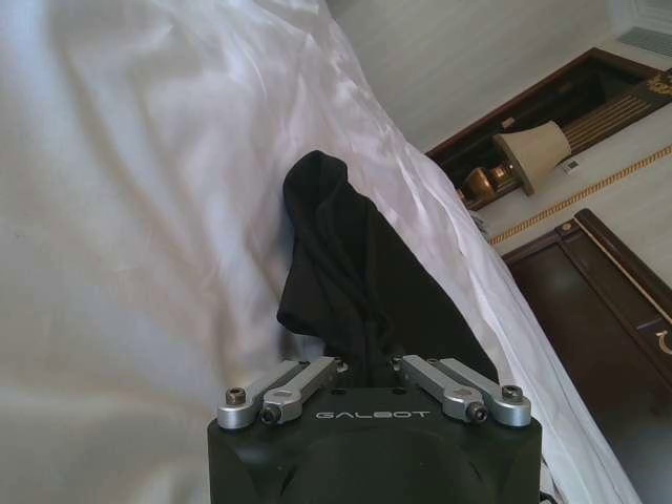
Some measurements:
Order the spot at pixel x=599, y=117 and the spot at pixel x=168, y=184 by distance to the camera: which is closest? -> spot at pixel x=168, y=184
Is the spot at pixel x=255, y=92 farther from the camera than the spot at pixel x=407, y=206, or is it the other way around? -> spot at pixel x=407, y=206
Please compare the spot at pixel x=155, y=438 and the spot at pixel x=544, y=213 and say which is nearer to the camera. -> spot at pixel x=155, y=438
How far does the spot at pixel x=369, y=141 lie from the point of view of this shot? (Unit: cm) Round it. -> 63
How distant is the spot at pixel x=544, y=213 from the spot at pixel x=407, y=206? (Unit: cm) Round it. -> 208
